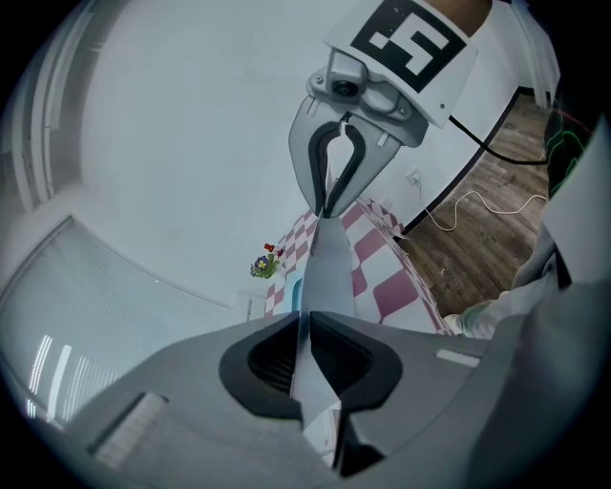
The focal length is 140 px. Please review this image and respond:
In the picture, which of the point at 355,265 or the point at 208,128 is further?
the point at 208,128

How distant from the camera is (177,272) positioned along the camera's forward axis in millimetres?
808

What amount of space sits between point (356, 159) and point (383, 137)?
30 mm

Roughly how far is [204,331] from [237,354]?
3.345 feet

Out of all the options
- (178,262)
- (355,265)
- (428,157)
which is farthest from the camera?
(178,262)

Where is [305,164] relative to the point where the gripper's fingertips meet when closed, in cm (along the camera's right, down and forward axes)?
(-0.6, -12.7, 1.5)

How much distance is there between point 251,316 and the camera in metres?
0.933

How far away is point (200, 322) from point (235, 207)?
0.749m

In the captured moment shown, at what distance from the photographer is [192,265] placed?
91.8 centimetres

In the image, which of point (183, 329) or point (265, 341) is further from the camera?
point (183, 329)

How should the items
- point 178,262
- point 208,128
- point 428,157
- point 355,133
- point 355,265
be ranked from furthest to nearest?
point 178,262, point 428,157, point 208,128, point 355,265, point 355,133

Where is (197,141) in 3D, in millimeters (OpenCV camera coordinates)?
(-508, -482, 506)

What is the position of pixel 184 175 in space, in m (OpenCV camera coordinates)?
(-0.630, -0.359, 0.591)

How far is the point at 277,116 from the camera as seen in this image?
0.496 m

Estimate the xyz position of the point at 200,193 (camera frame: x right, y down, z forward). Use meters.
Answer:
(-0.561, -0.271, 0.665)

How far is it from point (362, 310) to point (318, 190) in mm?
261

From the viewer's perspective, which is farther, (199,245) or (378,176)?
(199,245)

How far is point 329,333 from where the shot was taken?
0.077 meters

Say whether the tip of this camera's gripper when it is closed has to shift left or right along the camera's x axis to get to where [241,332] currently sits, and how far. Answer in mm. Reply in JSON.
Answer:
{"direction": "left", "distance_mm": 41}

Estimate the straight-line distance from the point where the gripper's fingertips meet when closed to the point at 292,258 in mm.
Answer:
558

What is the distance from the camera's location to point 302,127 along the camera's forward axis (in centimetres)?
10.6

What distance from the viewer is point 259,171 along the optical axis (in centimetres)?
63.9

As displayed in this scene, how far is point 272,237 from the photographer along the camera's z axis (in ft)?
2.898

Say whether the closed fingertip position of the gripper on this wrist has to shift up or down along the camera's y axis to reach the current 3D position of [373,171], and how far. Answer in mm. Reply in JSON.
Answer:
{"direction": "up", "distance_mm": 117}

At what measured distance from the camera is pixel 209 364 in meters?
0.039

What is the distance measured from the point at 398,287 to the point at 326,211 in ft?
0.696

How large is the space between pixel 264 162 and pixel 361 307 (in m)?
0.687
